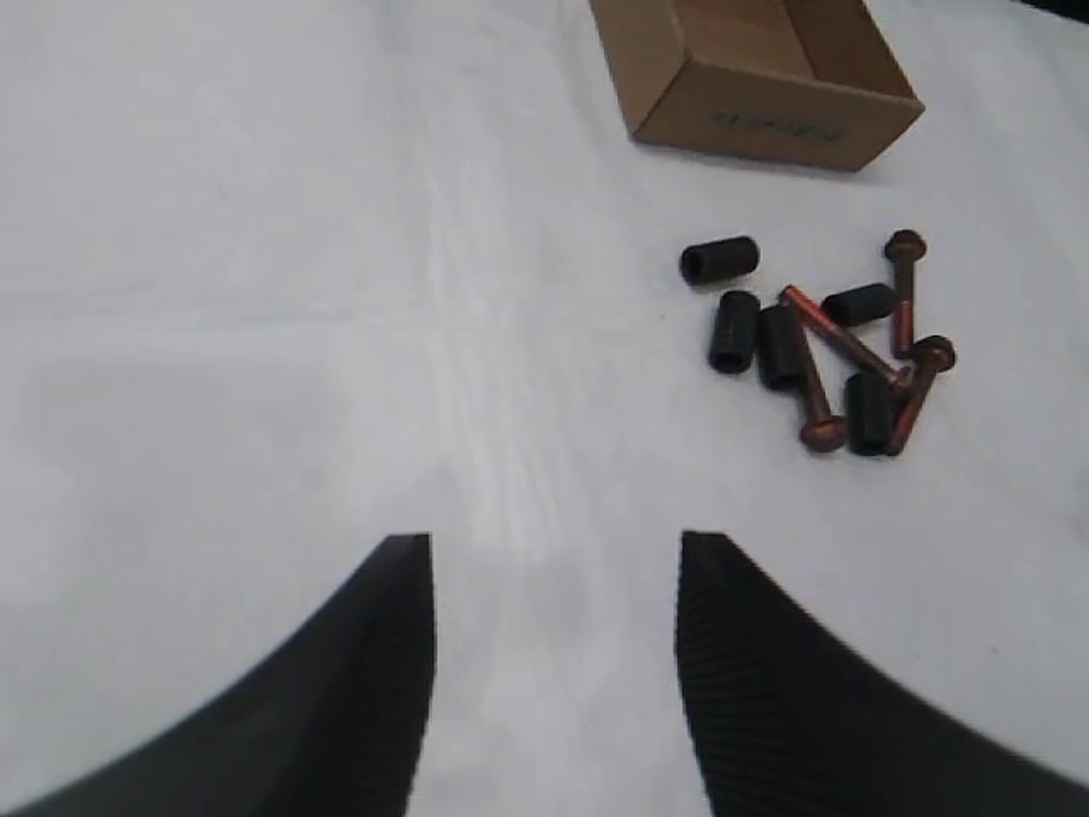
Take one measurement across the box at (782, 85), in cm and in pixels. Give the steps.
Real size: about 15.6 cm
Edge pixels: (616, 85), (909, 85)
Apparent size = 909 - 616 = 293 px
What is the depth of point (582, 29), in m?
0.436
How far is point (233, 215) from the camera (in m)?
0.305
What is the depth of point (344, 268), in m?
0.313
